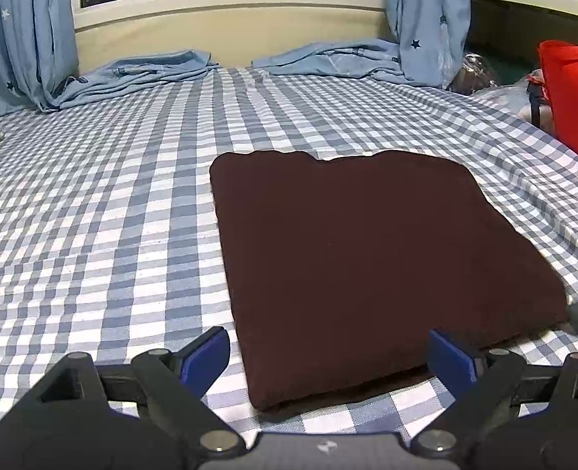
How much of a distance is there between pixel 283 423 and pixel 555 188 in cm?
55.0

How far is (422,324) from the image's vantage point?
263mm

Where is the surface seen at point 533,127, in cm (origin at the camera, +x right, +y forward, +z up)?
(52.2, 65.4, 23.9)

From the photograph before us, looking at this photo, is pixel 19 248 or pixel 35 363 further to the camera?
pixel 19 248

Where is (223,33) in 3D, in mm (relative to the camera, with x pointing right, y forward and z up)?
(-243, 1137, 692)

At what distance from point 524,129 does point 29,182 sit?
0.984 meters

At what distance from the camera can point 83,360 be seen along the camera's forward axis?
8.6 cm

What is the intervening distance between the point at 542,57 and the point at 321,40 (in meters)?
0.836

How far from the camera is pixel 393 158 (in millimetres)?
480

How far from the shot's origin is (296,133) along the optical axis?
0.636m

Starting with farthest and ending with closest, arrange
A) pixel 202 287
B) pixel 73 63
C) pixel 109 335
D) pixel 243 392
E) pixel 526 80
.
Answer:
pixel 73 63, pixel 526 80, pixel 202 287, pixel 109 335, pixel 243 392

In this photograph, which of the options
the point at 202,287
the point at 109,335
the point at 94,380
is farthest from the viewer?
the point at 202,287

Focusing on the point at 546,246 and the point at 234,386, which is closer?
the point at 234,386

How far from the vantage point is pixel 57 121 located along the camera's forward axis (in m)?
0.825

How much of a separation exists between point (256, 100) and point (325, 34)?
23.86 inches

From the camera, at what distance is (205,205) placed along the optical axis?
43.7cm

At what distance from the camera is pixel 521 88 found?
83.7cm

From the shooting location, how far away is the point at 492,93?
86.7cm

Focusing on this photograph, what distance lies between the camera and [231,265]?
0.295 metres

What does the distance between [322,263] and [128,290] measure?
17.8cm

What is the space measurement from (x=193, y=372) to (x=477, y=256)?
0.300 meters

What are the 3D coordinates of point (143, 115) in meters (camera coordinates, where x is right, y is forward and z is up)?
(-0.337, 0.772, 0.271)

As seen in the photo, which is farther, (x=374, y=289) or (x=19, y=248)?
(x=19, y=248)
